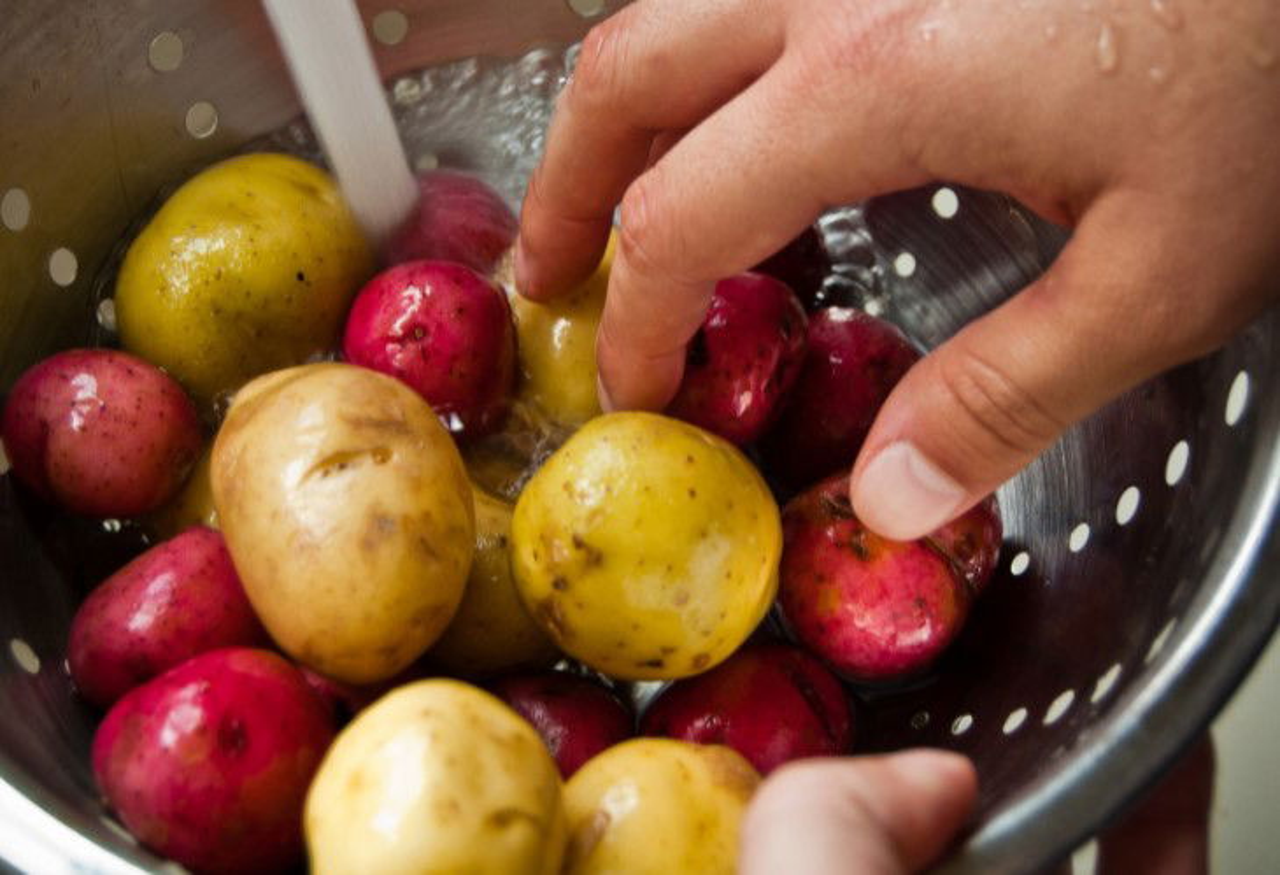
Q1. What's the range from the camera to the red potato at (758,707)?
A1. roughly 35.6 centimetres

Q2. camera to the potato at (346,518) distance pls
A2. roughly 32.2 centimetres

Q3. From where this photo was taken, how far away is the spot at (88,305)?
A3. roughly 41.3 centimetres

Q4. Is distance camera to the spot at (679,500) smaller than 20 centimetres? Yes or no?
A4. no

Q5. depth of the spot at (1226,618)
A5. roughly 29.3 centimetres

